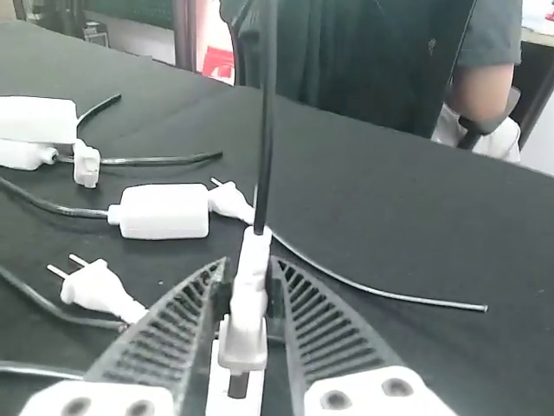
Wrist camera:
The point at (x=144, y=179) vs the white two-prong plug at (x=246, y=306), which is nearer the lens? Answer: The white two-prong plug at (x=246, y=306), I think.
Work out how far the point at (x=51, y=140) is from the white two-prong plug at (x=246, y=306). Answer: My estimate is 210 mm.
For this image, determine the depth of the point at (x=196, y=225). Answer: I'd estimate 217 mm.
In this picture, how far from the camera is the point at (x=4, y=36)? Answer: It's roughly 445 mm from the lens.
